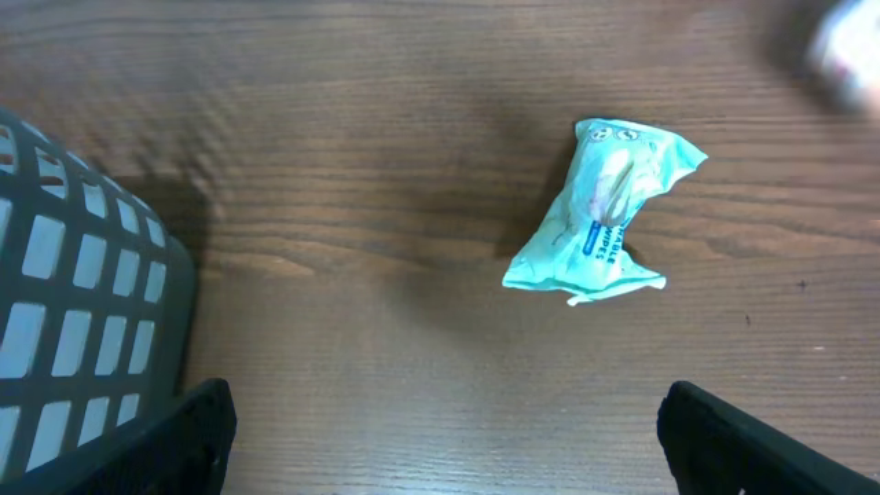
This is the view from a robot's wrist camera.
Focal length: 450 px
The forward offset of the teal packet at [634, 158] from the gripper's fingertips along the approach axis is 0.167 meters.
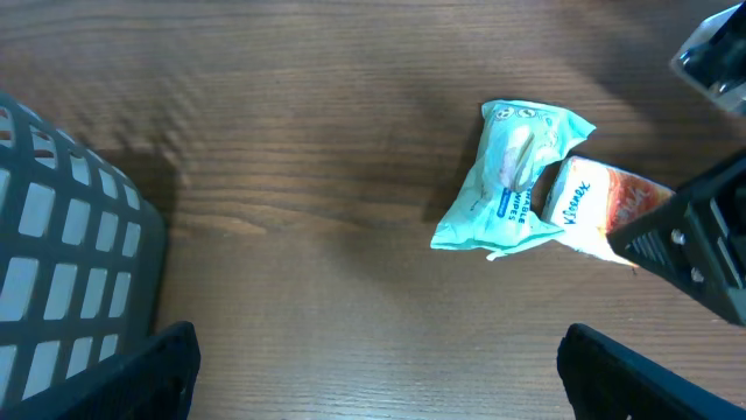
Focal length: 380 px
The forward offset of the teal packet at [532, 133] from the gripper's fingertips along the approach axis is 0.168 meters.
